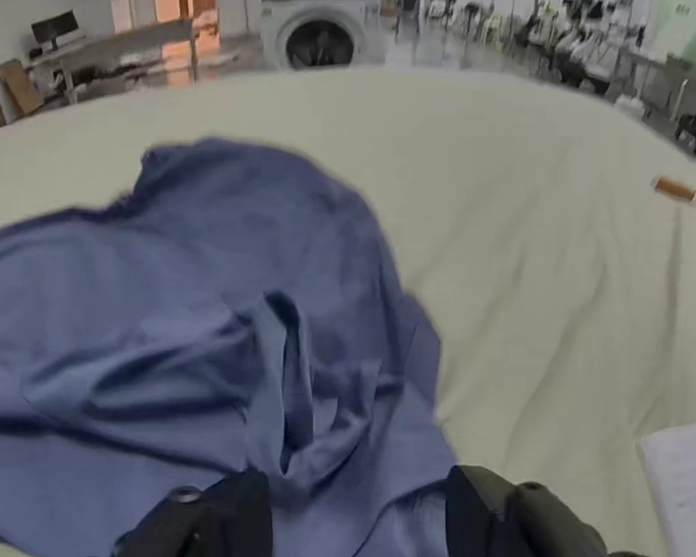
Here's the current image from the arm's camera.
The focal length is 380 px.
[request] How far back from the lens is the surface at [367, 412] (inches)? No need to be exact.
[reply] Around 6 in.
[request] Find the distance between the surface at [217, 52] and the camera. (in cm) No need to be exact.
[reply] Around 511 cm.
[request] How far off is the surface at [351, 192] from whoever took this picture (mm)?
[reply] Around 318 mm.
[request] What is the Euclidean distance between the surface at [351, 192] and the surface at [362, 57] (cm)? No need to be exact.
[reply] Around 184 cm.
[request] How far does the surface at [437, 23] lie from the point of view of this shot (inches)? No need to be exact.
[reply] Around 255 in.
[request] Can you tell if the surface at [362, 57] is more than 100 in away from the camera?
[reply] No.
